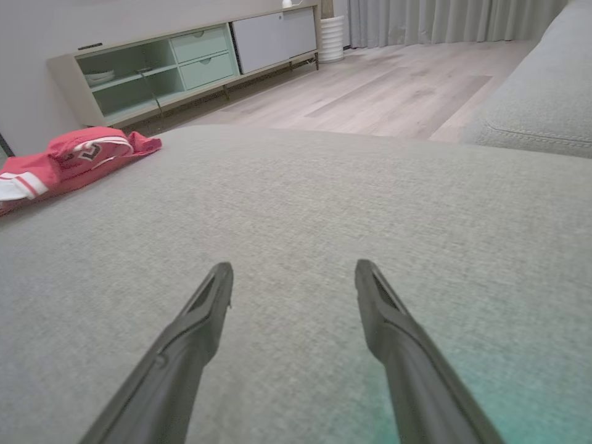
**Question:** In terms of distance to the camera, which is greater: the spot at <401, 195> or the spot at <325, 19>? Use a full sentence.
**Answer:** Of the spot at <401, 195> and the spot at <325, 19>, the one with the larger depth is the spot at <325, 19>.

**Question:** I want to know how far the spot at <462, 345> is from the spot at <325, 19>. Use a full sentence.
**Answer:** The direct distance between the spot at <462, 345> and the spot at <325, 19> works out to 3255 millimetres.

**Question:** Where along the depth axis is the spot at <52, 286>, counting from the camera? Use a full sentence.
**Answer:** In camera coordinates, the spot at <52, 286> has a depth of 173 millimetres.

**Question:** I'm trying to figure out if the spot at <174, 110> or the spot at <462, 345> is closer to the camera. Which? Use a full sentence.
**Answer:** Between the spot at <174, 110> and the spot at <462, 345>, the lens is nearest to the spot at <462, 345>.

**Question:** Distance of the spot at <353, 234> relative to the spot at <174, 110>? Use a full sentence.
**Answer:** A straight line from the spot at <174, 110> to the spot at <353, 234> would be 2391 millimetres long.

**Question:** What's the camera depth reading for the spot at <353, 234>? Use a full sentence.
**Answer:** The spot at <353, 234> lies at roughly 161 millimetres from the camera.

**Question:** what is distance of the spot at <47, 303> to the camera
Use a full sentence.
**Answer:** Measured from the camera, the spot at <47, 303> is 161 millimetres away.

